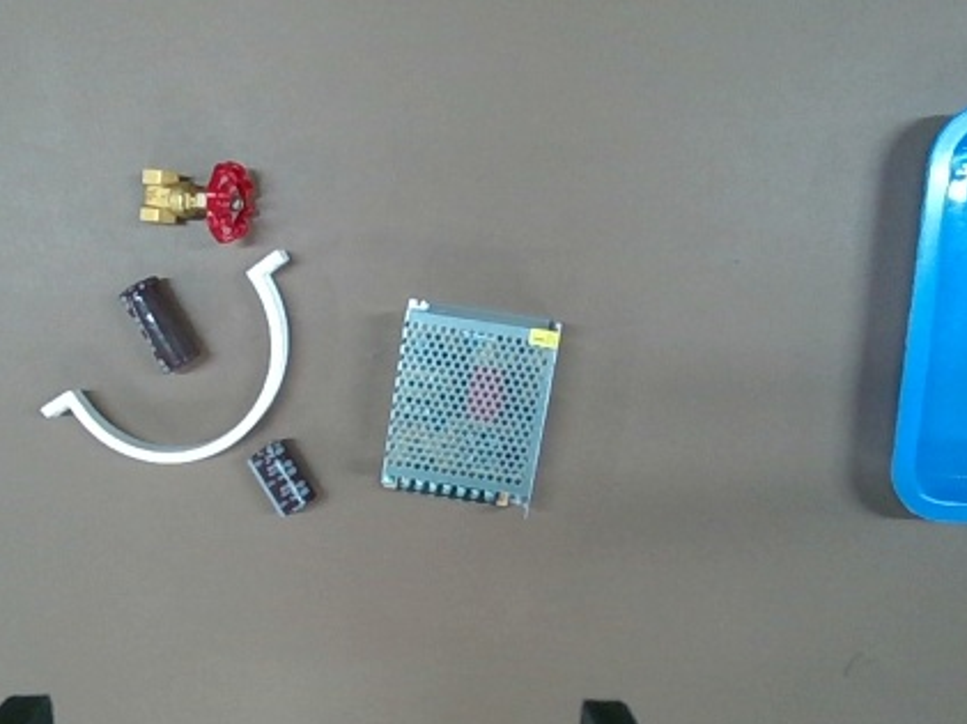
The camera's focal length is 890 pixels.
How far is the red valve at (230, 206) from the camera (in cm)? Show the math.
Actual size ≈ 4.9 cm
Edges: (230, 162), (230, 240)
Apparent size = 240 − 162 = 78 px
Depth = focal length × actual size / apparent size = 890 × 4.9 / 78 = 55.9 cm
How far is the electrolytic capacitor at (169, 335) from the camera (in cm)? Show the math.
Actual size ≈ 6.5 cm
Edges: (137, 281), (188, 366)
Apparent size = √((188 − 137)² + (366 − 281)²) = 99 px
Depth = focal length × actual size / apparent size = 890 × 6.5 / 99 = 58.4 cm
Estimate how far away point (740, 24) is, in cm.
56.5
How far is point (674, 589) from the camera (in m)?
0.625
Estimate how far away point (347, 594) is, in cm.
63.9
